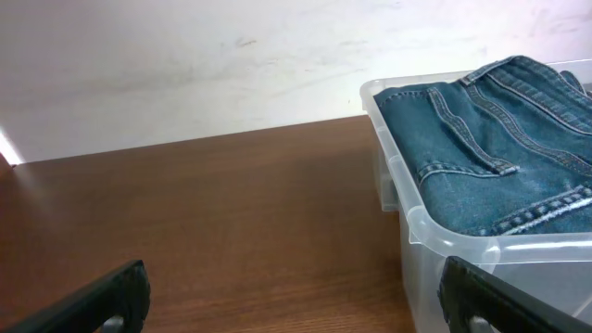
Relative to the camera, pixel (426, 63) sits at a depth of 0.590 meters.
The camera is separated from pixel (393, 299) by 0.267 meters.
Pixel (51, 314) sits 0.062 meters from the camera.
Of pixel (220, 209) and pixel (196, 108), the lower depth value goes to pixel (220, 209).
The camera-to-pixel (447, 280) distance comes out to 0.092 meters.
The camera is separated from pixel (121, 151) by 0.629 meters.
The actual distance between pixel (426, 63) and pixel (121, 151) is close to 0.647 meters.
